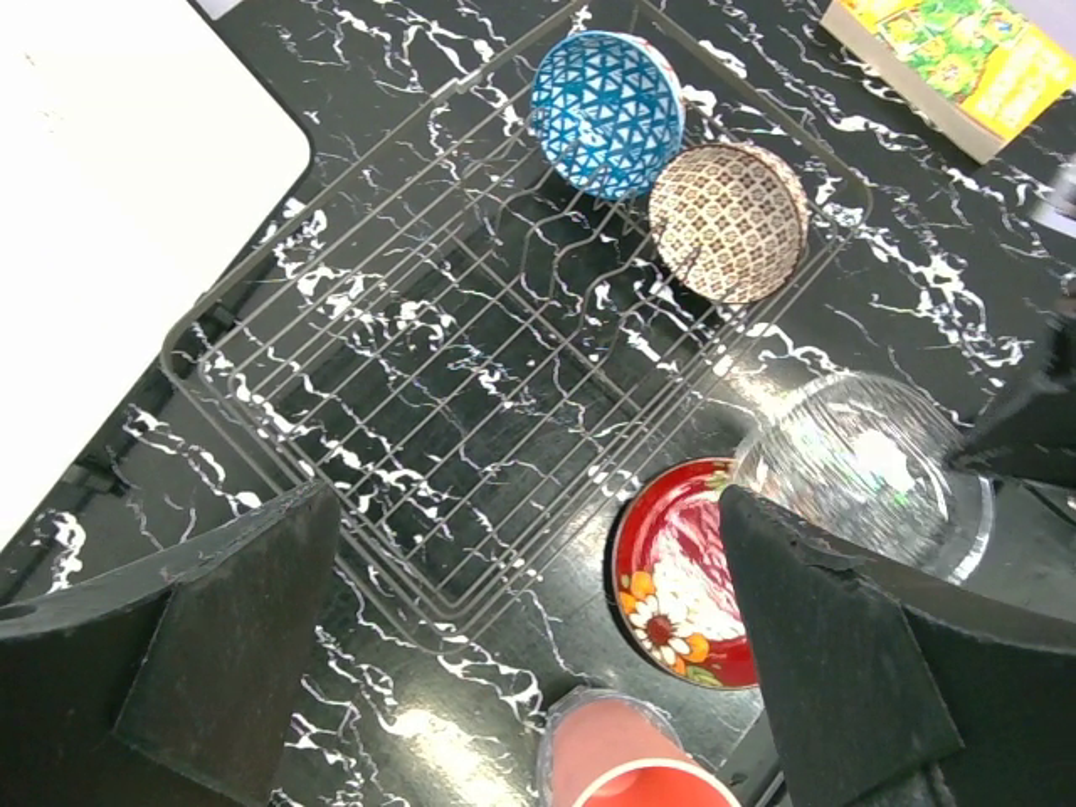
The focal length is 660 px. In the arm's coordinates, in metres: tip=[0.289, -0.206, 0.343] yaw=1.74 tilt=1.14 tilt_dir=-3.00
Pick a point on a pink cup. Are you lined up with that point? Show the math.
Pink cup: at (614, 755)
Where the gripper would land if it went straight down: (509, 562)
Gap right in the picture ≈ 0.046 m
Gap up in the picture ≈ -0.092 m
Picture right, in the arm's axes = (cos(yaw), sin(yaw)) = (cos(1.74), sin(1.74)) = (-0.168, 0.986)
Picture up, in the arm's axes = (-sin(yaw), cos(yaw)) = (-0.986, -0.168)
Move = gap right × picture right + gap up × picture up = 0.046 × (-0.168, 0.986) + (-0.092) × (-0.986, -0.168) = (0.083, 0.061) m
Goal = tip + move = (0.289, -0.206) + (0.083, 0.061) = (0.372, -0.145) m
Distance to move = √(0.083² + 0.061²) = 0.103 m
Lined up (within 0.02 m)? 0.103 ≥ 0.02, so no
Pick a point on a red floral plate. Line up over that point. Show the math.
Red floral plate: at (678, 609)
Where the gripper would land if it went straight down: (509, 562)
Gap right in the picture ≈ 0.119 m
Gap up in the picture ≈ -0.032 m
Picture right, in the arm's axes = (cos(yaw), sin(yaw)) = (cos(1.74), sin(1.74)) = (-0.168, 0.986)
Picture up, in the arm's axes = (-sin(yaw), cos(yaw)) = (-0.986, -0.168)
Move = gap right × picture right + gap up × picture up = 0.119 × (-0.168, 0.986) + (-0.032) × (-0.986, -0.168) = (0.012, 0.123) m
Goal = tip + move = (0.289, -0.206) + (0.012, 0.123) = (0.301, -0.083) m
Distance to move = √(0.012² + 0.123²) = 0.124 m
Lined up already (within 0.02 m)? 0.124 ≥ 0.02, so no
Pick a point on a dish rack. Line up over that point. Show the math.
Dish rack: at (464, 343)
Where the gripper would land if it went straight down: (509, 562)
Gap right in the picture ≈ -0.038 m
Gap up in the picture ≈ 0.163 m
Picture right, in the arm's axes = (cos(yaw), sin(yaw)) = (cos(1.74), sin(1.74)) = (-0.168, 0.986)
Picture up, in the arm's axes = (-sin(yaw), cos(yaw)) = (-0.986, -0.168)
Move = gap right × picture right + gap up × picture up = -0.038 × (-0.168, 0.986) + 0.163 × (-0.986, -0.168) = (-0.154, -0.065) m
Goal = tip + move = (0.289, -0.206) + (-0.154, -0.065) = (0.135, -0.271) m
Distance to move = √((-0.154)² + (-0.065)²) = 0.167 m
Lined up already (within 0.02 m)? 0.167 ≥ 0.02, so no
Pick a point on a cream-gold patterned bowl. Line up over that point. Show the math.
Cream-gold patterned bowl: at (730, 214)
Where the gripper would land if it went straight down: (509, 562)
Gap right in the picture ≈ 0.145 m
Gap up in the picture ≈ 0.232 m
Picture right, in the arm's axes = (cos(yaw), sin(yaw)) = (cos(1.74), sin(1.74)) = (-0.168, 0.986)
Picture up, in the arm's axes = (-sin(yaw), cos(yaw)) = (-0.986, -0.168)
Move = gap right × picture right + gap up × picture up = 0.145 × (-0.168, 0.986) + 0.232 × (-0.986, -0.168) = (-0.253, 0.104) m
Goal = tip + move = (0.289, -0.206) + (-0.253, 0.104) = (0.036, -0.102) m
Distance to move = √((-0.253)² + 0.104²) = 0.274 m
Lined up already (within 0.02 m)? 0.274 ≥ 0.02, so no
